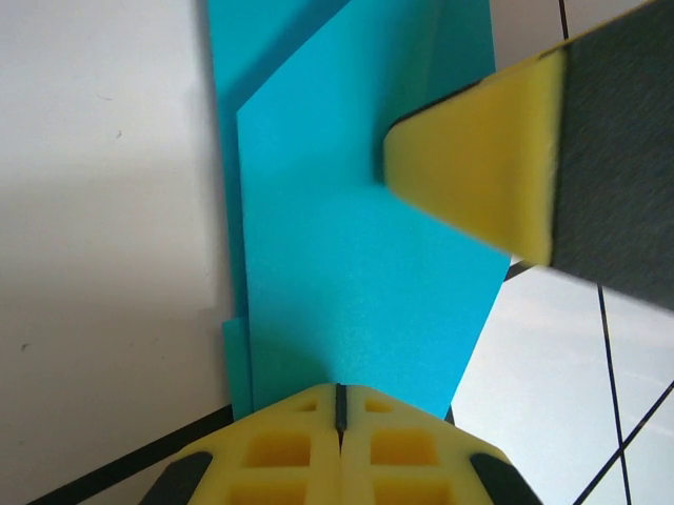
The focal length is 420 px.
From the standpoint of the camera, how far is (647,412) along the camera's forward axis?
0.659 ft

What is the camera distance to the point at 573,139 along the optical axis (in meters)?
0.064

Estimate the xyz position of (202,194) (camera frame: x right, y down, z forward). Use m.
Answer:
(-0.026, -0.012, 0.080)

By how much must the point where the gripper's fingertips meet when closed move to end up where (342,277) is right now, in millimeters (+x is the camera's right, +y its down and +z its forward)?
(0, -29, 0)

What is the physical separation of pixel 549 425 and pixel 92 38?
174 millimetres

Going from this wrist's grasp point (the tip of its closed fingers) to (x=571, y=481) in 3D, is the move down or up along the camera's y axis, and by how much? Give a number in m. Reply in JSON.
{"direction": "down", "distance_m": 0.053}

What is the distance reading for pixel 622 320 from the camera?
0.609 feet

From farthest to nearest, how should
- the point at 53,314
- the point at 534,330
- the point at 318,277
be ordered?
the point at 534,330
the point at 318,277
the point at 53,314

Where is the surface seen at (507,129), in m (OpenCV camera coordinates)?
(0.029, -0.021, 0.069)

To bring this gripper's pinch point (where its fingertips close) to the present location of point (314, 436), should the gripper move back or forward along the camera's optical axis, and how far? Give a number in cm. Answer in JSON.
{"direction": "back", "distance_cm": 2.4}

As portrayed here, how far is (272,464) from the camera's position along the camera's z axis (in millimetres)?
73

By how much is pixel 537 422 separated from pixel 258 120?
0.451 feet

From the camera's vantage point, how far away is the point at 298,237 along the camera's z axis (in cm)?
8.7

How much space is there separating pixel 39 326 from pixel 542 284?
0.481 feet

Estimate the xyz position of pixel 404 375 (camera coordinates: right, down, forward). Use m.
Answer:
(0.018, 0.030, 0.106)

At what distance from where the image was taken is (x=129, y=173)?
0.073m

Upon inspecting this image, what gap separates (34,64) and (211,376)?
0.061 m

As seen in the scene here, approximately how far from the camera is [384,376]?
10.2 cm

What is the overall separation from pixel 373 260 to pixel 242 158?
3.8 cm

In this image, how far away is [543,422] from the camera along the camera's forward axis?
0.486ft

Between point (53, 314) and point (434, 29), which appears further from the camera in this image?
point (434, 29)

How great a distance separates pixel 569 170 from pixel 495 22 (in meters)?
0.092

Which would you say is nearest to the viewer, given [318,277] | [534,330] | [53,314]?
[53,314]

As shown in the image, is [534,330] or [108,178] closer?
[108,178]

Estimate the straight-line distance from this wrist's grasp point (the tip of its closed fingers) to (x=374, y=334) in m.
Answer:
0.018

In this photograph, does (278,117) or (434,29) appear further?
(434,29)

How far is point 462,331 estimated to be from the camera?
11.8 centimetres
